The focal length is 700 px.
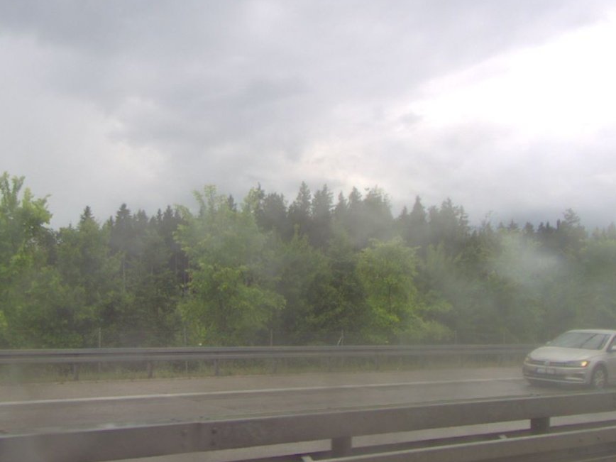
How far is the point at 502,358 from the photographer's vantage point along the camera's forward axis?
1023 inches

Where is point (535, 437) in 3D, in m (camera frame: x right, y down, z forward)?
(1.49, 1.33, 4.92)

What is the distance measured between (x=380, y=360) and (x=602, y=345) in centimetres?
601

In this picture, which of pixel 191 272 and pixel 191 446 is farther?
pixel 191 272

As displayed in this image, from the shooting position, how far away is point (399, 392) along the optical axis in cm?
448

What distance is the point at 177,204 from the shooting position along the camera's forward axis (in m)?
23.4

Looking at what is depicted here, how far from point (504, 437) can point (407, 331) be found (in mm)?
22131

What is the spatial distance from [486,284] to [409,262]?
246 inches

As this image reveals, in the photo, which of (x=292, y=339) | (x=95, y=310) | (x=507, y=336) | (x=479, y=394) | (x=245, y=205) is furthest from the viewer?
(x=507, y=336)

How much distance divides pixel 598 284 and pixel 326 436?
36.4 metres

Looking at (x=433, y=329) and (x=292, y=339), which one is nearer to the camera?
(x=292, y=339)

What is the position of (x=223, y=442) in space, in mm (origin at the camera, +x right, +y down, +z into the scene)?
(-439, 1073, 3607)

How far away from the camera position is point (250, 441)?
12.4 feet

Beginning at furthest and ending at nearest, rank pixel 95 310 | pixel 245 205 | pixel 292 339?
1. pixel 292 339
2. pixel 245 205
3. pixel 95 310

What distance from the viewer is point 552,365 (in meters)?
19.4

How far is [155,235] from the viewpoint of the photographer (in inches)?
841

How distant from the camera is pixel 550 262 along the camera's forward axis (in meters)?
34.6

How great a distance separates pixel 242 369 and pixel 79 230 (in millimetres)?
6207

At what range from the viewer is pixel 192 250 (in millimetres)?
22106

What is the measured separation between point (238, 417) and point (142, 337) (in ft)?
57.8

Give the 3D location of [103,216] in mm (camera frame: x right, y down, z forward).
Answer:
(-6007, -449, 20109)

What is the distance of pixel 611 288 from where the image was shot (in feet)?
123

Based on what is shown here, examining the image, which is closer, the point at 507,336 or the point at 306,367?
the point at 306,367
